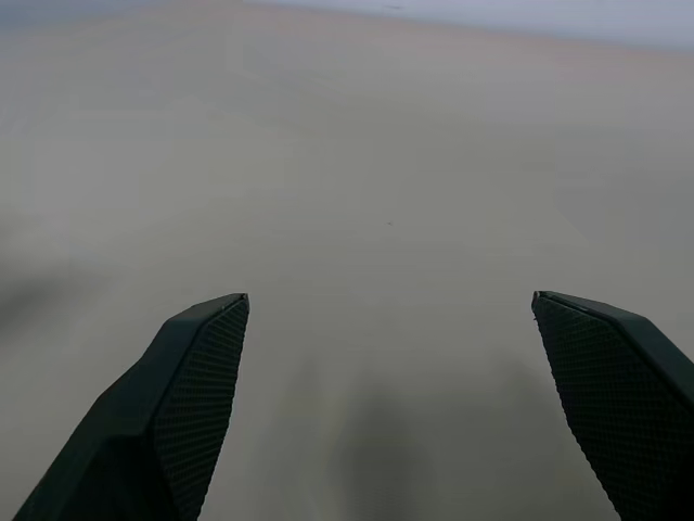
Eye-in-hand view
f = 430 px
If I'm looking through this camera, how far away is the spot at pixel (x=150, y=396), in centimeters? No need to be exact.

Around 6 cm

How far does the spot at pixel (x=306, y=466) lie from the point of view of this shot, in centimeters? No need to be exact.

Around 12 cm

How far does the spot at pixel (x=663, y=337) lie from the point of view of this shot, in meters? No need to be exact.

Around 0.07 m

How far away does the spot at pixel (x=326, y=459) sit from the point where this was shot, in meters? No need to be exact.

Around 0.12 m

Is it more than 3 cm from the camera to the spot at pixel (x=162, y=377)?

Yes

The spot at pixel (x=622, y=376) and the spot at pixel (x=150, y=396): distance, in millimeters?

Around 75 mm

